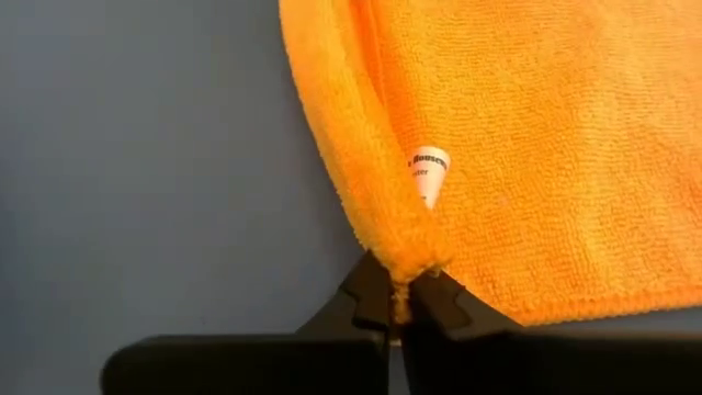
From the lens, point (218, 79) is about 0.134 m away.
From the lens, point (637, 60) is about 0.132 m away.
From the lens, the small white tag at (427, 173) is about 0.114 m away.
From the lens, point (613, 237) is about 0.114 m away.
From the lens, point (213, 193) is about 0.114 m away.
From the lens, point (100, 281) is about 0.103 m away.
